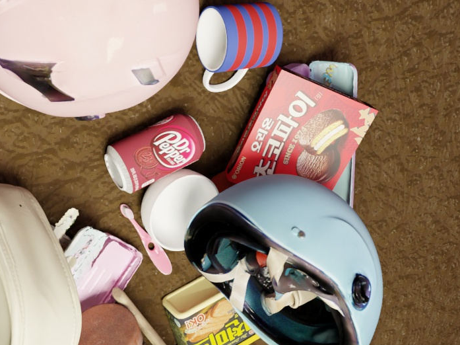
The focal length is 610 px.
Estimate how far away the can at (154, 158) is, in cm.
74.1
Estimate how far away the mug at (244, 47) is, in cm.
73.8
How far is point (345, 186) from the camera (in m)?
0.775
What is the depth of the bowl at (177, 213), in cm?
78.9
